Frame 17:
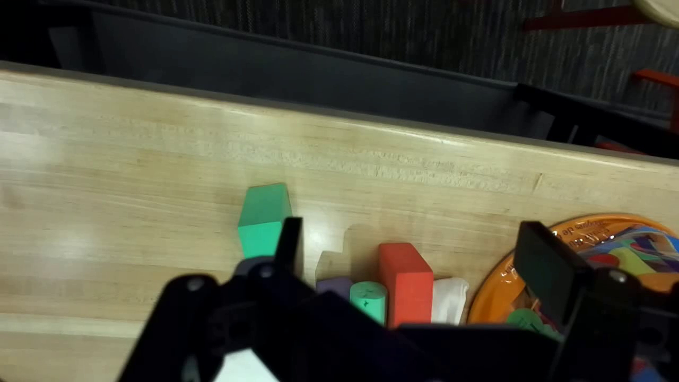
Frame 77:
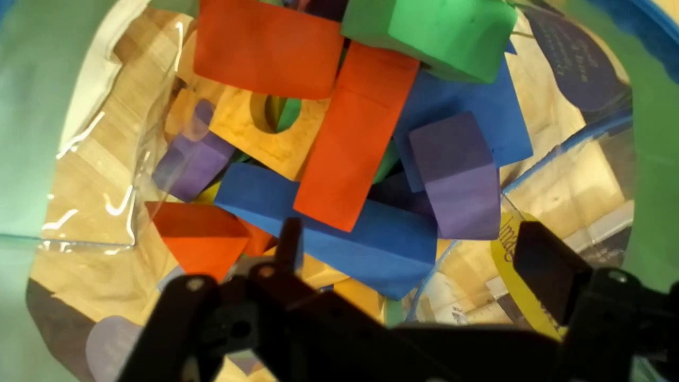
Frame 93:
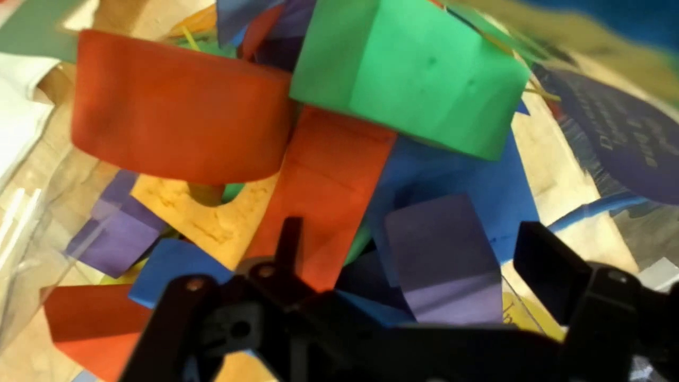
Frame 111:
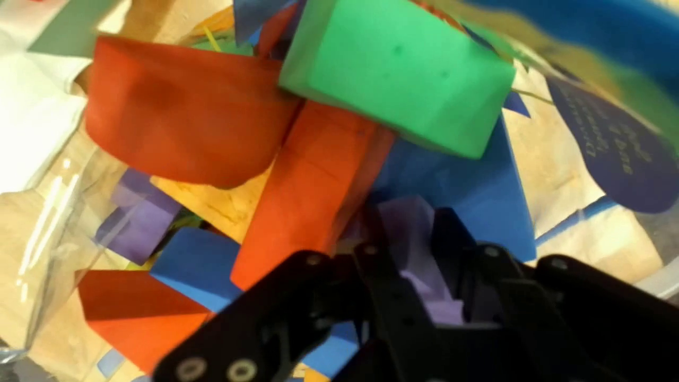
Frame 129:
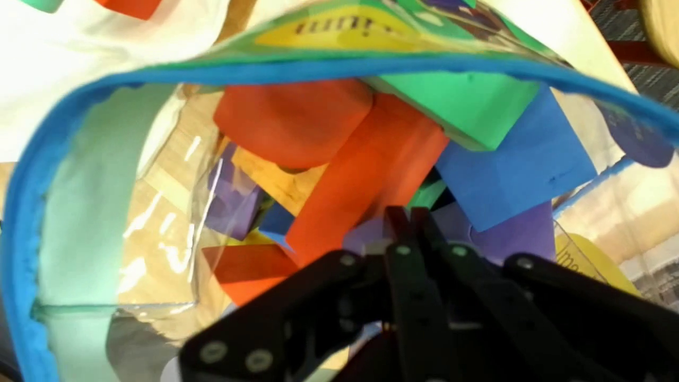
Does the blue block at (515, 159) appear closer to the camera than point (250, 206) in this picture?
Yes.
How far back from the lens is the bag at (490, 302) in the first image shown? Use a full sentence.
The distance from the camera to the bag at (490, 302) in the first image shown comes out to 453 millimeters.
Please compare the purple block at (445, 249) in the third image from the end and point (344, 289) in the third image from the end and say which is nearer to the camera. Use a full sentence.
Between the purple block at (445, 249) in the third image from the end and point (344, 289) in the third image from the end, the one closer to the camera is the purple block at (445, 249) in the third image from the end.
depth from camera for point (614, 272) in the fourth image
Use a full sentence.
Point (614, 272) in the fourth image sits 378 millimeters from the camera.
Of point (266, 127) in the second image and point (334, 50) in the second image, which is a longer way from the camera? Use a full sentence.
Of the pair point (266, 127) in the second image and point (334, 50) in the second image, the one farther out is point (266, 127) in the second image.
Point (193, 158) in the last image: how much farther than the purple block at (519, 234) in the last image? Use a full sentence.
The depth of point (193, 158) in the last image exceeds that of the purple block at (519, 234) in the last image by 197 millimeters.
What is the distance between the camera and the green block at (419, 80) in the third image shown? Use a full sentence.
Measured from the camera, the green block at (419, 80) in the third image shown is 120 millimeters away.
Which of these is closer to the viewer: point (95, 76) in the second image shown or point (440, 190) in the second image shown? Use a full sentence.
Comparing how far point (95, 76) in the second image shown and point (440, 190) in the second image shown are from the camera, the nearer is point (440, 190) in the second image shown.
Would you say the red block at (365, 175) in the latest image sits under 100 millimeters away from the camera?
No.
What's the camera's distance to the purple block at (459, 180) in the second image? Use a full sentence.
The distance from the camera to the purple block at (459, 180) in the second image comes out to 203 millimeters.
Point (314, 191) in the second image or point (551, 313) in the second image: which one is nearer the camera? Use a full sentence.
When point (314, 191) in the second image and point (551, 313) in the second image are compared by distance to the camera, the closer is point (551, 313) in the second image.
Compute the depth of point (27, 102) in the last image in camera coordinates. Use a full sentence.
Point (27, 102) in the last image has a depth from the camera of 347 millimeters.
